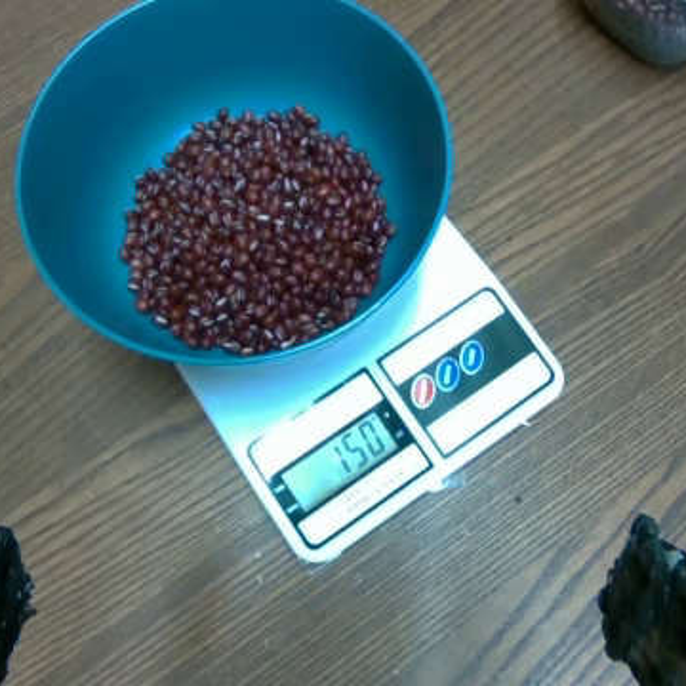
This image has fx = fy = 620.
[request] In this picture, the white scale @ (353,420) is left of the gripper or right? Return JSON.
[reply] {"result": "right"}
[request] How far off is the blue bowl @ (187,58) from the hand's fingertips (inches)? Return JSON.
[reply] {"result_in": 10}
[request] How far is the white scale beyond where the jaws currently end, along the gripper axis (inches)? Return JSON.
[reply] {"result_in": 7}
